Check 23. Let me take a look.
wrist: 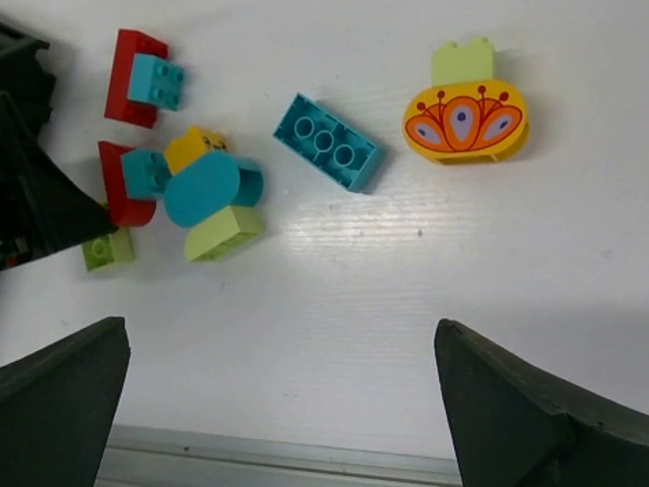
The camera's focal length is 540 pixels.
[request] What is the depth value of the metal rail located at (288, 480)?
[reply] 14.7 in
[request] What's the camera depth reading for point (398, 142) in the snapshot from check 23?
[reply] 13.1 in
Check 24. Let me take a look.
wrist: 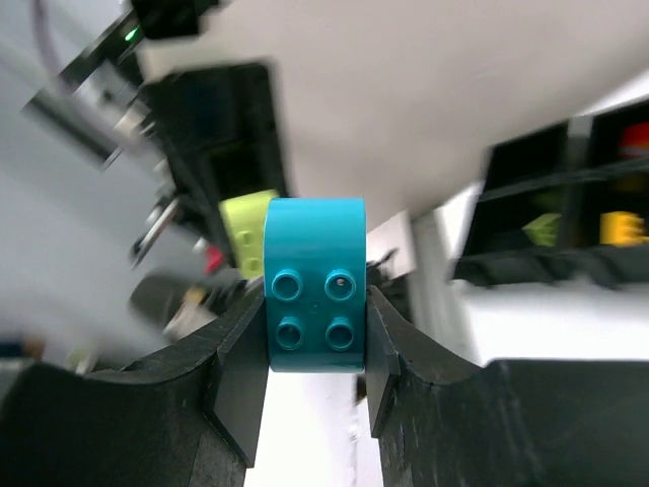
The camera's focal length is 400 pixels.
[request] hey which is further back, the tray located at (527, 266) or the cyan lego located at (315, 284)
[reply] The tray
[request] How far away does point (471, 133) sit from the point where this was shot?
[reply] 30.6 in
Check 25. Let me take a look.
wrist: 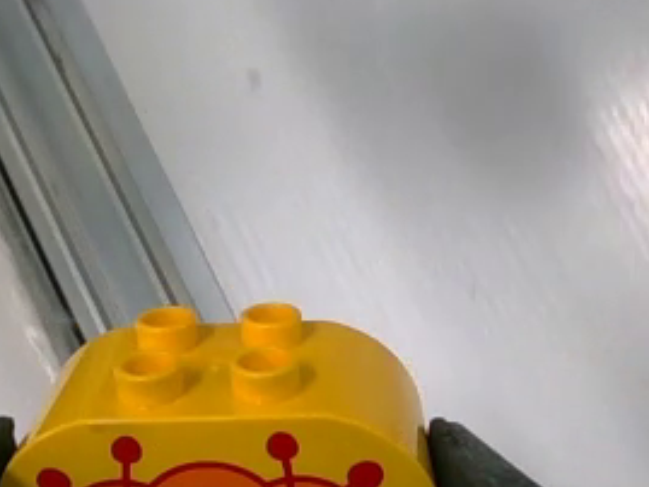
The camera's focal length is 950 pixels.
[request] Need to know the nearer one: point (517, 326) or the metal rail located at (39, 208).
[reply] Point (517, 326)
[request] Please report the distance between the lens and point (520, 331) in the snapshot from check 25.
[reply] 11.6 in
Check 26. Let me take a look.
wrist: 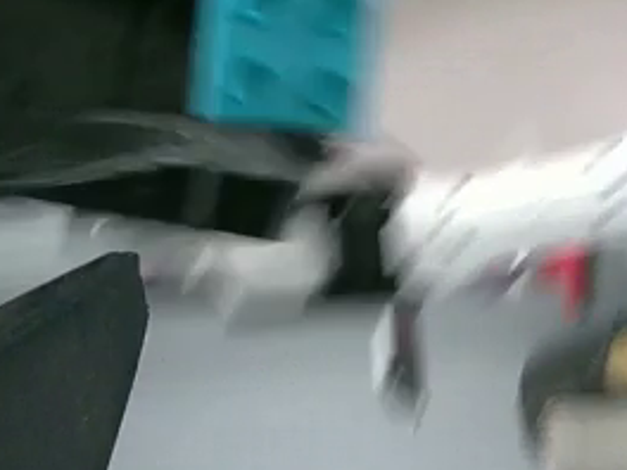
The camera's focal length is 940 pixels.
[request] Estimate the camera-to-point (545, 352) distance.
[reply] 119.4 in
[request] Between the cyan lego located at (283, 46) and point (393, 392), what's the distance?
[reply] 36.6 in
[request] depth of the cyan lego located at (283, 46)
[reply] 7.0 in
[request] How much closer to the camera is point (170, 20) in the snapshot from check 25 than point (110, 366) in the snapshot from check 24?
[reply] 93.8 in
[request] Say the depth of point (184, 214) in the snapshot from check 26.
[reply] 9.9 in
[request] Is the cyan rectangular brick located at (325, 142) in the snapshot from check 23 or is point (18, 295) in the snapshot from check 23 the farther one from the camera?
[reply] Point (18, 295) in the snapshot from check 23
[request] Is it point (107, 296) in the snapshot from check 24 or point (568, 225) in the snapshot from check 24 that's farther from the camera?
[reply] Point (107, 296) in the snapshot from check 24
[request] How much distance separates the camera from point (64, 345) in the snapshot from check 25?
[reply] 13.8 in
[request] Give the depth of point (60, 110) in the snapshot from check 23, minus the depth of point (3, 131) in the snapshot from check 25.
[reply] 2.7 in
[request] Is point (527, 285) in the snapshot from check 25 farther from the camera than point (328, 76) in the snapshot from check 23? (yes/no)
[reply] No
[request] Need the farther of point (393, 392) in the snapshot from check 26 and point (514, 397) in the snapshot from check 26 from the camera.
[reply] Point (514, 397) in the snapshot from check 26
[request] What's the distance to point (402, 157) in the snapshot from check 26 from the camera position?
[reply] 35.1 in
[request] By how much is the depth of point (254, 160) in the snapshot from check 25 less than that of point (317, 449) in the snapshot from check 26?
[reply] 106.2 in
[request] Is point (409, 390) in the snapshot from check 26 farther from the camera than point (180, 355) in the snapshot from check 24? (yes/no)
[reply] Yes
